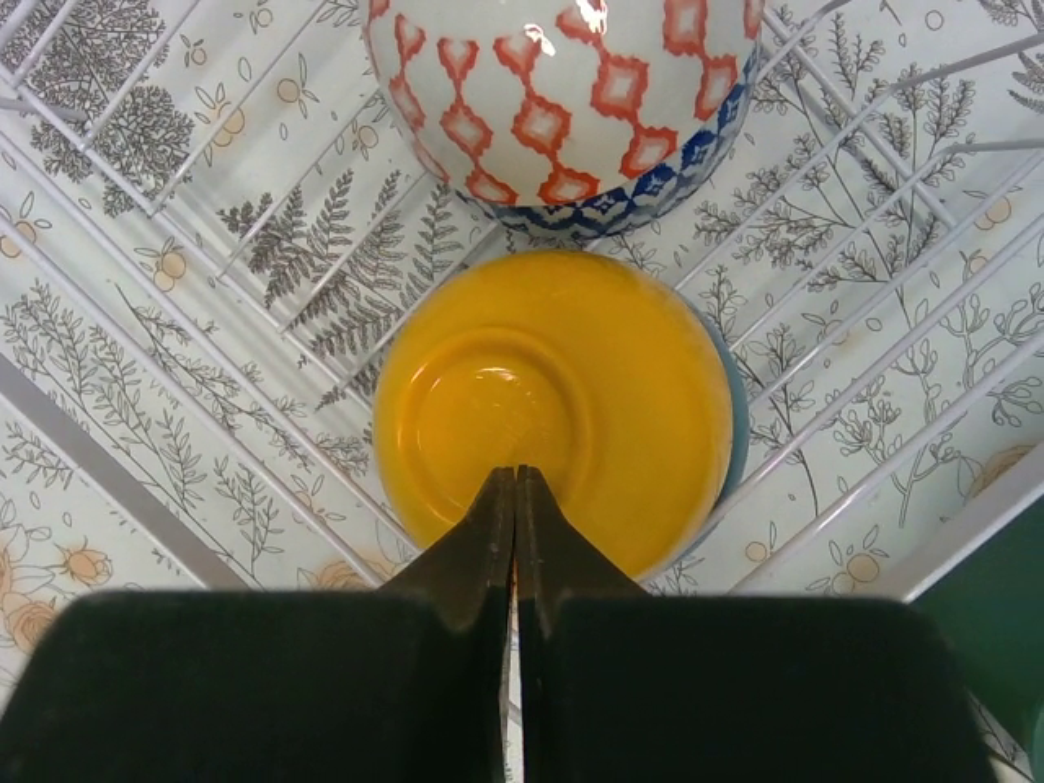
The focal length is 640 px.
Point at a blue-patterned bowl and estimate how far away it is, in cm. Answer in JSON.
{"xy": [664, 186], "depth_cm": 18.9}
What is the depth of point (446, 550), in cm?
9.4
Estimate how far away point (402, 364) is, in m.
0.166
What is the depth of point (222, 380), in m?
0.253
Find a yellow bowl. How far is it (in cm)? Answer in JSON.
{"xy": [566, 366], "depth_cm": 15.3}
